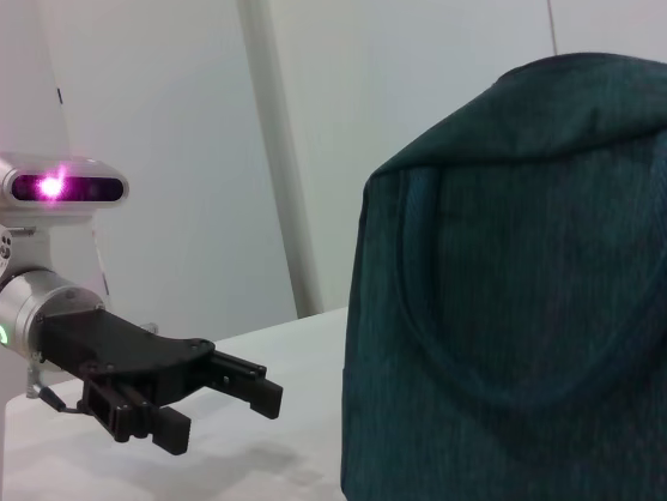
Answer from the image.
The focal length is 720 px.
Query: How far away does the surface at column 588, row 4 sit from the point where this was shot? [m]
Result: 0.661 m
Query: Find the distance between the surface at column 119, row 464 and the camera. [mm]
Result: 502 mm
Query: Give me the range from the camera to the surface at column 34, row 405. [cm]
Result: 65.9 cm
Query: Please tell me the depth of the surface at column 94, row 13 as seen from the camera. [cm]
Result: 131.4 cm
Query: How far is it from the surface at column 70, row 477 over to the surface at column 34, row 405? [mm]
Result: 190 mm
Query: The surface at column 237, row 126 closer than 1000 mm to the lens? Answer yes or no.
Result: No
